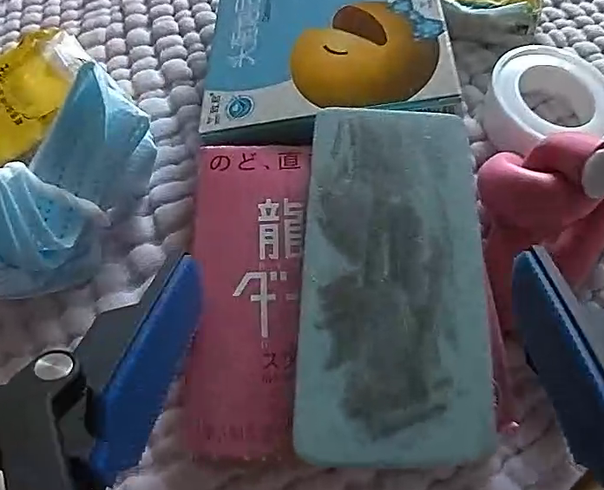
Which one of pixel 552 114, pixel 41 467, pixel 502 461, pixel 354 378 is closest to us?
pixel 41 467

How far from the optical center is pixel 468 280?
114 mm

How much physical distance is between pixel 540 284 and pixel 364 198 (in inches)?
1.79

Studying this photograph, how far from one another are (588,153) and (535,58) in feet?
0.237

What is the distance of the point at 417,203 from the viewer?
12.2cm

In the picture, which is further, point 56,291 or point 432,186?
point 56,291

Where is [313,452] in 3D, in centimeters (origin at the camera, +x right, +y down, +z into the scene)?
(0.2, 4.1, 10.0)

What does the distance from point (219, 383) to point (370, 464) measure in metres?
0.040

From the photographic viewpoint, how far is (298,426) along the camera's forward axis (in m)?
0.103

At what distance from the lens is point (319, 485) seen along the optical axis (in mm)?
129

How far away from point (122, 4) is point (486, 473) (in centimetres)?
22.2

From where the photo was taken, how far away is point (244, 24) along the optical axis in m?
0.165

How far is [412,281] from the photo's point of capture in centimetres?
11.4

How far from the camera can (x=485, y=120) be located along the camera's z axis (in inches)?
6.80

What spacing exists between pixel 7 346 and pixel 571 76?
0.211 m

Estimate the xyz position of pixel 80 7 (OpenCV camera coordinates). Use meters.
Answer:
(-0.103, -0.101, 0.207)

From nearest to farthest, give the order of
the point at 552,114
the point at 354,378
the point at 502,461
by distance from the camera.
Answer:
1. the point at 354,378
2. the point at 502,461
3. the point at 552,114

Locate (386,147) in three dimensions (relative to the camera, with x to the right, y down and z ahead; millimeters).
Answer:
(21, -24, 129)

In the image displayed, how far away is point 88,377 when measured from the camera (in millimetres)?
80

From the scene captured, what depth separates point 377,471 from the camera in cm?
13.0

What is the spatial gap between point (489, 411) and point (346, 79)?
9.7 cm

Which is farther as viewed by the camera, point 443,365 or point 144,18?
point 144,18

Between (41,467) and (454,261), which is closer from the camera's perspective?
(41,467)
